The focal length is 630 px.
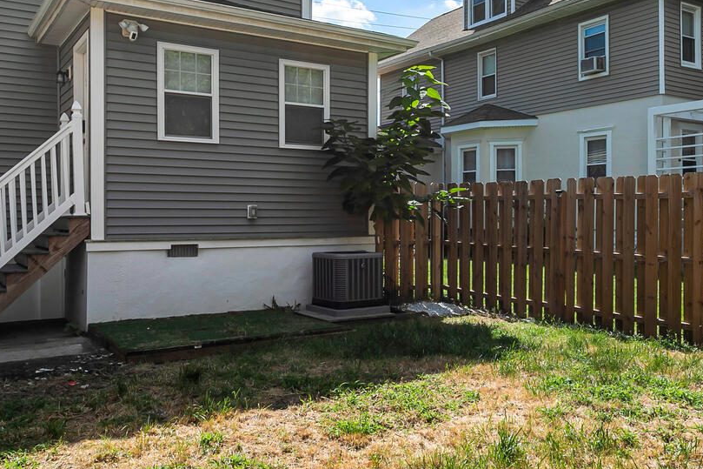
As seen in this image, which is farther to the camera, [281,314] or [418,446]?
[281,314]

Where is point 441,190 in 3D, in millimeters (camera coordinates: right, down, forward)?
(1202, -594, 8512)

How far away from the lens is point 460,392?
4527 millimetres

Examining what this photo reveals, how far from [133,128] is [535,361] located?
5069 millimetres

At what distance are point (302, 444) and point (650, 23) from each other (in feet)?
45.5

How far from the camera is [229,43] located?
25.9 feet

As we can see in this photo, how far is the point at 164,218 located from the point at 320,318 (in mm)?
2195

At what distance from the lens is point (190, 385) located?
15.9 ft

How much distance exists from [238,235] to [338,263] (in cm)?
134

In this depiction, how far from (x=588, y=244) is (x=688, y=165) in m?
9.64

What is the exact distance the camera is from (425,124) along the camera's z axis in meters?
8.16

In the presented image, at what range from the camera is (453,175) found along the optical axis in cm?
1800

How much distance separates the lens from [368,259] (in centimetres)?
803

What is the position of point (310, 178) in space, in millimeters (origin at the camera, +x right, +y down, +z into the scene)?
(-561, -769, 8641)

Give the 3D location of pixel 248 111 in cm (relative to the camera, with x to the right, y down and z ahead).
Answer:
(-133, -158, 808)

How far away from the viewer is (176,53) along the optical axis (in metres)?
7.59

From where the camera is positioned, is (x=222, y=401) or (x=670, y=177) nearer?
(x=222, y=401)

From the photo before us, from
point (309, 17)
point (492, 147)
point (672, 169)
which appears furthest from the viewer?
point (492, 147)

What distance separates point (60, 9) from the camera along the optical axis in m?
7.12

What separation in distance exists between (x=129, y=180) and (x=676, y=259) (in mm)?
5882

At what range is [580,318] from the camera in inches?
274

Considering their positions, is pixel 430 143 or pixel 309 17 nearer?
pixel 430 143

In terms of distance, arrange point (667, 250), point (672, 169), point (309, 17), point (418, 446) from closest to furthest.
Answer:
point (418, 446) < point (667, 250) < point (309, 17) < point (672, 169)
